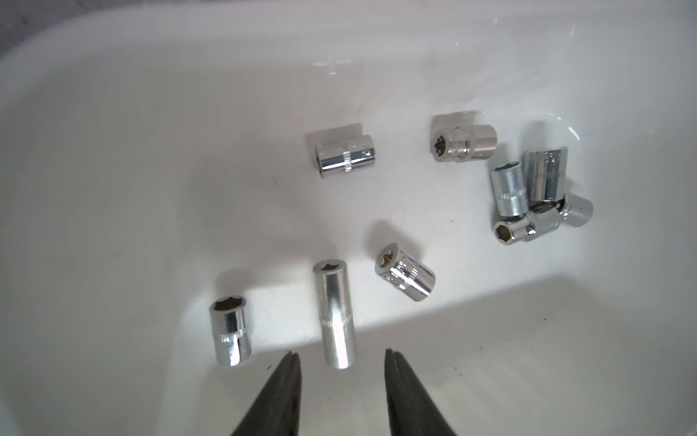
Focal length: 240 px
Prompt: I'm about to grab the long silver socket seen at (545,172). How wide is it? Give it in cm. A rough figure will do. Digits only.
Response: 2

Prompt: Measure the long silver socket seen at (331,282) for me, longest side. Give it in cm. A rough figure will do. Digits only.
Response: 5

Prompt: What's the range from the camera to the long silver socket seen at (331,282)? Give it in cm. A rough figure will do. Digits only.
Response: 11

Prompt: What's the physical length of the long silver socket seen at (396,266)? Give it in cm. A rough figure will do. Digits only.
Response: 3

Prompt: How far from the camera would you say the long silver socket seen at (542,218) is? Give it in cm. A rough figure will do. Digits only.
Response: 12

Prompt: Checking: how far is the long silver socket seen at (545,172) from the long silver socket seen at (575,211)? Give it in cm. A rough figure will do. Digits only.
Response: 3

